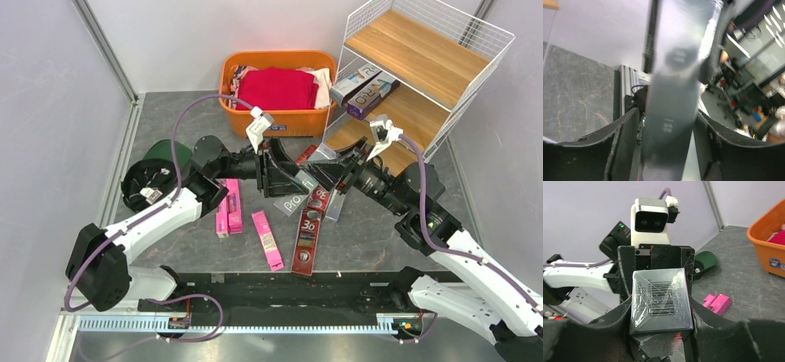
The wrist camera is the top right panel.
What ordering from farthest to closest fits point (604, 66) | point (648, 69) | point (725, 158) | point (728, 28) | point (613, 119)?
point (604, 66) > point (613, 119) > point (728, 28) > point (648, 69) > point (725, 158)

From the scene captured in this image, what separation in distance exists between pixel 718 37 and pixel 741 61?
3.859 m

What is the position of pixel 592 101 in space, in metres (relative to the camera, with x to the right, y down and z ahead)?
(-0.246, 0.037, 0.520)

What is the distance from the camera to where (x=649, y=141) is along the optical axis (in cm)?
11.3

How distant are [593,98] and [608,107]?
0.194 ft

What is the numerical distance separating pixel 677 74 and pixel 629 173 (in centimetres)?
8.0

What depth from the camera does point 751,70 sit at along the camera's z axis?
3.836 m

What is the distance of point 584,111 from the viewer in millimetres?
475

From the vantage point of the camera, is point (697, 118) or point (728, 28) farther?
point (728, 28)

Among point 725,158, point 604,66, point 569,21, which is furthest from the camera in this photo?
point 604,66

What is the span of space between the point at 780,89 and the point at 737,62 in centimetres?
124.1

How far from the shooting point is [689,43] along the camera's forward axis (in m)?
0.097

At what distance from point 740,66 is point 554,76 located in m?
3.644

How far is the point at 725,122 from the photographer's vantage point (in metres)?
2.851

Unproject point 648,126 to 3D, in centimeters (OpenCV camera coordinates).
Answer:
(-1.1, 2.6, 11.1)

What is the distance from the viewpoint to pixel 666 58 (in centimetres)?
10.0

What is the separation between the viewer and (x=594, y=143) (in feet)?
0.211

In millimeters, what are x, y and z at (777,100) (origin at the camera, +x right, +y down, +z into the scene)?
(2416, 213, 3126)

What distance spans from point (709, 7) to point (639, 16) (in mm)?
594

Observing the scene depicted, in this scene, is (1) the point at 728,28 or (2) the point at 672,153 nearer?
(2) the point at 672,153

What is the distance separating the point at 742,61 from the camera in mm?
3576

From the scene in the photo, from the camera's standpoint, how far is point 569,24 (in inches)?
22.43

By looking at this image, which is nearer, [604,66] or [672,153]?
[672,153]
